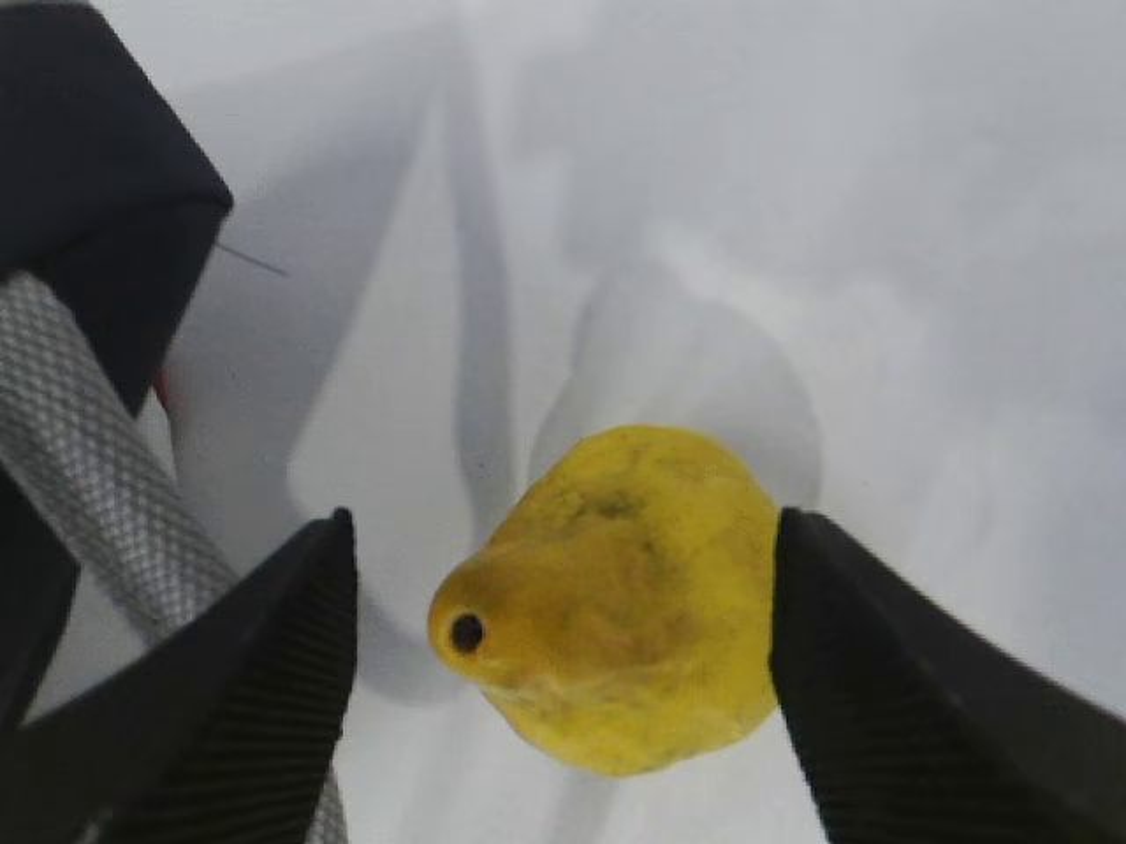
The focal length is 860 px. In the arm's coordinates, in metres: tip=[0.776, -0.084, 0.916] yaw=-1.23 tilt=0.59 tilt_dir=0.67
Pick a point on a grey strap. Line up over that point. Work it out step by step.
Grey strap: pixel (76, 456)
Where the gripper would land: (595, 555)
Gap right in the image ≈ -0.056 m
Gap up in the image ≈ 0.017 m
Image right, in the arm's axes = (cos(yaw), sin(yaw)) = (cos(-1.23), sin(-1.23)) = (0.334, -0.942)
Image up, in the arm's axes = (-sin(yaw), cos(yaw)) = (0.942, 0.334)
Move = gap right × image right + gap up × image up = -0.056 × (0.334, -0.942) + 0.017 × (0.942, 0.334) = (-0.003, 0.058) m
Target = tip + move = (0.776, -0.084) + (-0.003, 0.058) = (0.773, -0.026) m
Distance to move = √((-0.003)² + 0.058²) = 0.058 m
Already lined up (within 0.02 m)? 0.058 ≥ 0.02, so no
